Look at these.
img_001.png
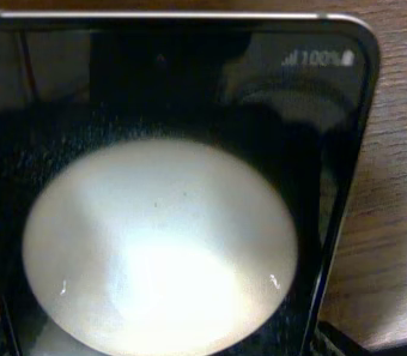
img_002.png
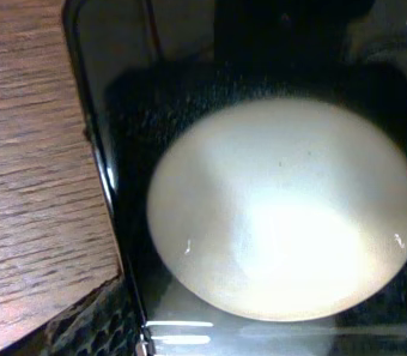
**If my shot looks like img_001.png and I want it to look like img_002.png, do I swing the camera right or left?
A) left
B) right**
A

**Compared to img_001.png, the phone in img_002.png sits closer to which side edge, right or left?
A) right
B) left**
A

